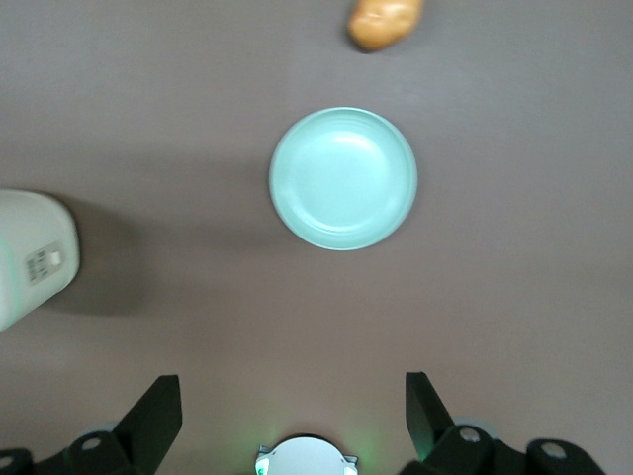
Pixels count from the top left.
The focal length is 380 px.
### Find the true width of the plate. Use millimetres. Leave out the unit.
205

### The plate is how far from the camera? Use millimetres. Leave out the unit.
538

